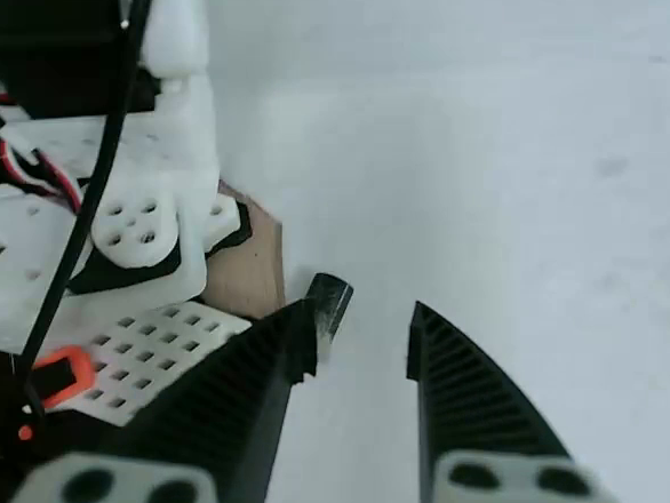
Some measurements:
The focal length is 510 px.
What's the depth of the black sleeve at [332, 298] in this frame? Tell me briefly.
From the lens, the black sleeve at [332, 298] is about 8.3 in away.

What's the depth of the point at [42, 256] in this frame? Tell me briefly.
From the lens, the point at [42, 256] is about 6.0 in away.

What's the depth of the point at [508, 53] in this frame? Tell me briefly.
From the lens, the point at [508, 53] is about 10.9 in away.

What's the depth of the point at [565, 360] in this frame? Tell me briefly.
From the lens, the point at [565, 360] is about 8.7 in away.

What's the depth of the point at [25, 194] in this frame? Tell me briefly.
From the lens, the point at [25, 194] is about 6.2 in away.

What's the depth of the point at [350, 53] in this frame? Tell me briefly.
From the lens, the point at [350, 53] is about 10.7 in away.

